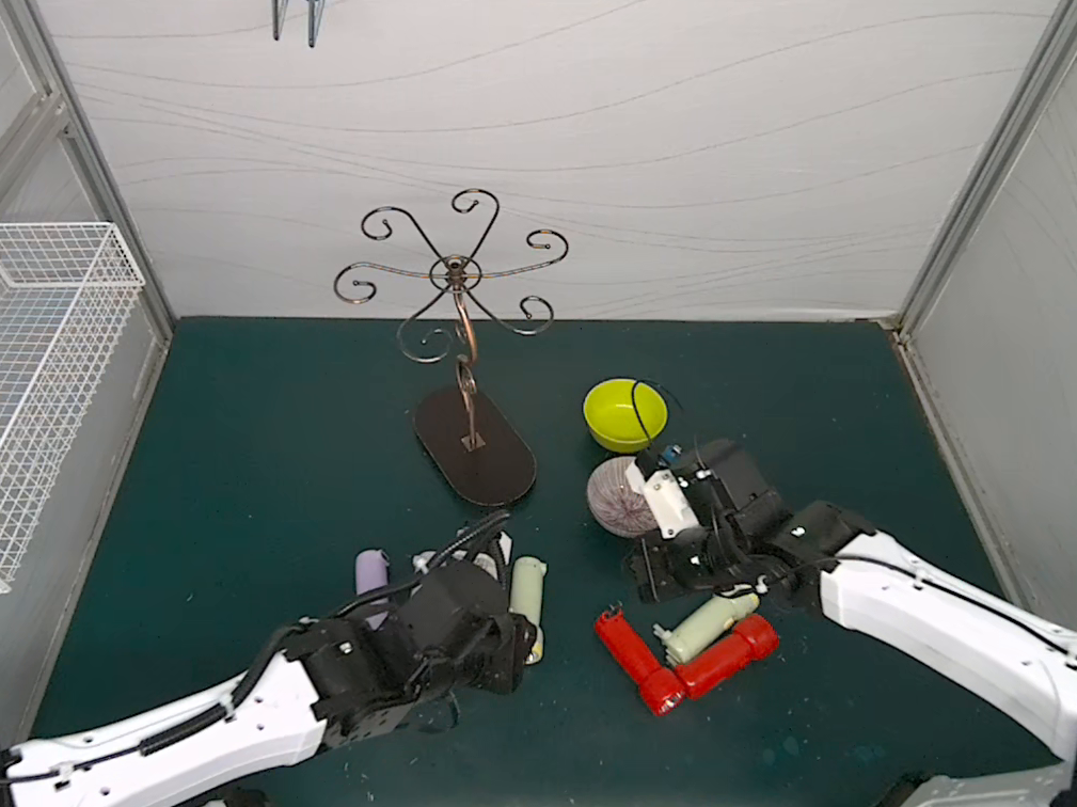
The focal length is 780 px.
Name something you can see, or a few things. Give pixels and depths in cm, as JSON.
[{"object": "copper wire jewelry stand", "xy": [455, 270], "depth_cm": 84.2}, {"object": "lime green bowl", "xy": [616, 410], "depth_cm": 109.7}]
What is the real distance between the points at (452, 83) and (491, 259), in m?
0.26
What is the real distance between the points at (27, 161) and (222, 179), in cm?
24.0
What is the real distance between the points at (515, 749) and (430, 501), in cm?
33.6
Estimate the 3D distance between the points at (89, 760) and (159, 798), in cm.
5.1
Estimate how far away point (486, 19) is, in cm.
91.2
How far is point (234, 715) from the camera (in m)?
0.50
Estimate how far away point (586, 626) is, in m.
0.90
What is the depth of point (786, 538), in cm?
60.8
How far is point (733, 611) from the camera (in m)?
0.90
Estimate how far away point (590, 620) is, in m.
0.90
